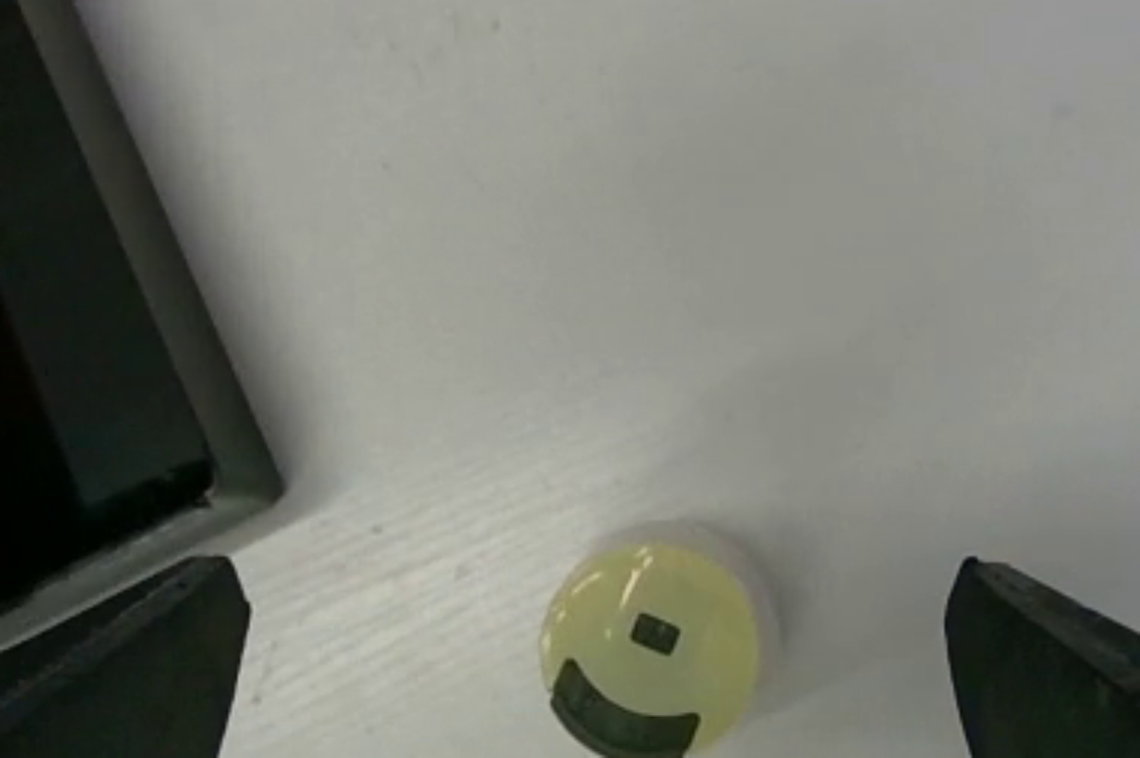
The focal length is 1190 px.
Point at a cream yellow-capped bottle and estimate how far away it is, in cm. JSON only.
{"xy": [663, 627], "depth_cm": 25.0}
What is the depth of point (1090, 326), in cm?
35.3
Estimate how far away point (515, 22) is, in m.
0.384
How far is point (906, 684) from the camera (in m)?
0.346
